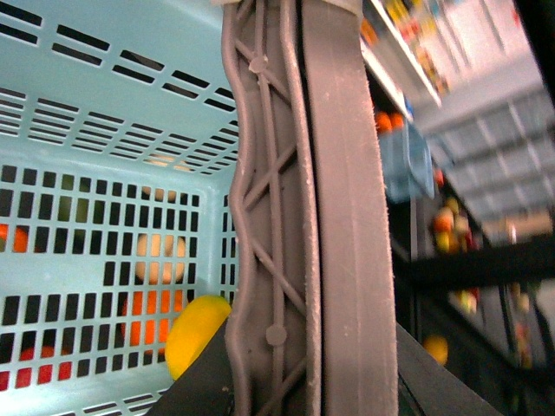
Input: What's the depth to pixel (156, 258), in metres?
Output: about 0.328 metres
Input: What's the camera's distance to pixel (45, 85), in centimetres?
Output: about 20.4 centimetres
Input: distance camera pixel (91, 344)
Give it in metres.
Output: about 0.288 metres
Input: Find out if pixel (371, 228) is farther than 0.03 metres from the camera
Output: yes
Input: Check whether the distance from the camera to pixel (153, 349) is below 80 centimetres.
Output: yes
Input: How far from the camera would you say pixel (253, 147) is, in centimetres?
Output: about 8.0 centimetres
